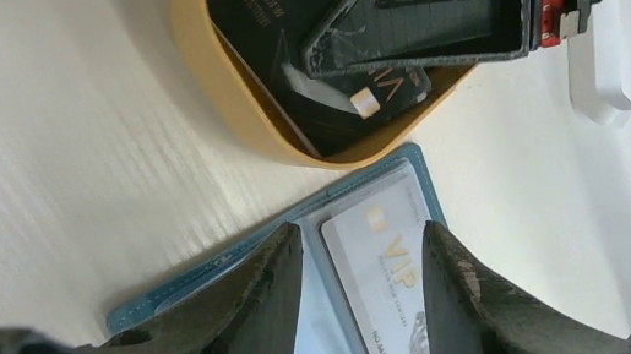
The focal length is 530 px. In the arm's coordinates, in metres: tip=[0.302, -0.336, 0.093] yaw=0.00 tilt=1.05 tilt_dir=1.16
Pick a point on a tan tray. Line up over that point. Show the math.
Tan tray: pixel (253, 116)
Going straight down, the gripper lands at: (247, 219)
Offset right in the image ≈ -0.015 m
Offset up in the image ≈ 0.036 m
Image right, in the arm's axes = (cos(yaw), sin(yaw)) = (cos(0.00), sin(0.00)) = (1.000, 0.000)
Image up, in the arm's axes = (-sin(yaw), cos(yaw)) = (0.000, 1.000)
Move = offset right · image right + offset up · image up = -0.015 · (1.000, 0.000) + 0.036 · (0.000, 1.000) = (-0.015, 0.036) m
New position = tip + move = (0.302, -0.336) + (-0.015, 0.036) = (0.287, -0.300) m
Distance to move = √((-0.015)² + 0.036²) = 0.039 m
Lined up to begin with (within 0.02 m)? 0.039 ≥ 0.02, so no
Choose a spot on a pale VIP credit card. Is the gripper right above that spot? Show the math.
Pale VIP credit card: pixel (375, 233)
Going straight down, the gripper lands at: (247, 219)
Offset right in the image ≈ 0.057 m
Offset up in the image ≈ -0.008 m
Image right, in the arm's axes = (cos(yaw), sin(yaw)) = (cos(0.00), sin(0.00)) = (1.000, 0.000)
Image up, in the arm's axes = (-sin(yaw), cos(yaw)) = (0.000, 1.000)
Move = offset right · image right + offset up · image up = 0.057 · (1.000, 0.000) + (-0.008) · (0.000, 1.000) = (0.057, -0.008) m
New position = tip + move = (0.302, -0.336) + (0.057, -0.008) = (0.359, -0.344) m
Distance to move = √(0.057² + (-0.008)²) = 0.058 m
Lined up (within 0.02 m)? 0.058 ≥ 0.02, so no
